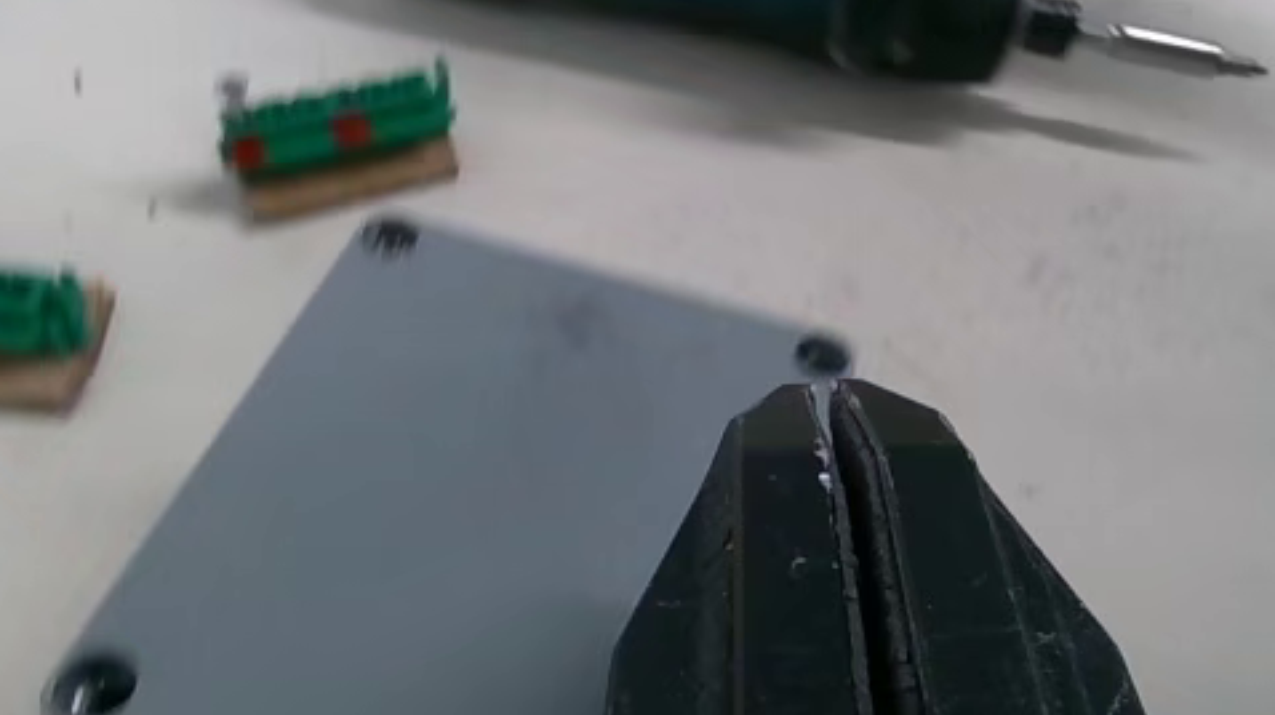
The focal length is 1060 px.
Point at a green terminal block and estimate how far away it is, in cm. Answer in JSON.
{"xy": [310, 132], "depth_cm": 21.7}
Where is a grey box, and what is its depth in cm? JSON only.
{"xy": [334, 678], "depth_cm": 10.7}
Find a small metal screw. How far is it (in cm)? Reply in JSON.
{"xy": [388, 238], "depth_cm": 14.9}
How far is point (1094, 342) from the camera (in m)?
0.23
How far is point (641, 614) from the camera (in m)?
0.07
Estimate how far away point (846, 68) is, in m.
0.27
